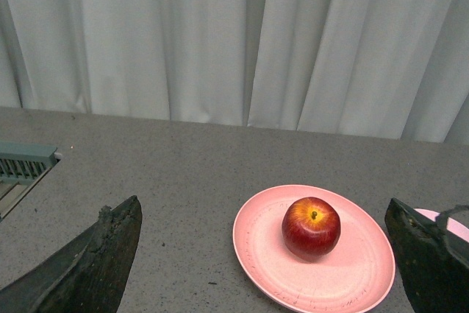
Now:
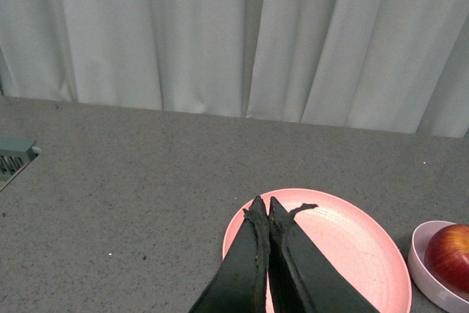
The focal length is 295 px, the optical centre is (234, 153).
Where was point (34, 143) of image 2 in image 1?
[56, 149]
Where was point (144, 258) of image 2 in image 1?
[163, 244]
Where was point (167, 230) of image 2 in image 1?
[181, 221]
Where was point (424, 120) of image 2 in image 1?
[408, 126]
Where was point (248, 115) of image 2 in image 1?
[248, 124]
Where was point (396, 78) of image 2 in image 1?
[381, 89]
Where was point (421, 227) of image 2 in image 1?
hidden
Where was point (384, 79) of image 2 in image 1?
[370, 90]
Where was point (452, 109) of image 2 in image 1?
[432, 116]
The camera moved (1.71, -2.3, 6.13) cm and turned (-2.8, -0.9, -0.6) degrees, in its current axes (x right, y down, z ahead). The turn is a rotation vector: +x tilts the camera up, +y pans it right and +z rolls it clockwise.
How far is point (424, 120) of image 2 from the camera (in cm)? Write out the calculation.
Same point in image 1: (408, 126)
Lens distortion: small
Without the rotation = (408, 126) rotated by (2.8, 0.9, 0.6) degrees = (416, 113)
Parallax in x = 416 - 424 = -8 px, too small to triangulate
Depth ≈ 68.0 cm
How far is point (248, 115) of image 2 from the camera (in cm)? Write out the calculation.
Same point in image 1: (248, 124)
Lens distortion: small
Without the rotation = (248, 124) rotated by (2.8, 0.9, 0.6) degrees = (253, 110)
Parallax in x = 253 - 248 = 5 px, too small to triangulate
Depth ≈ 67.8 cm
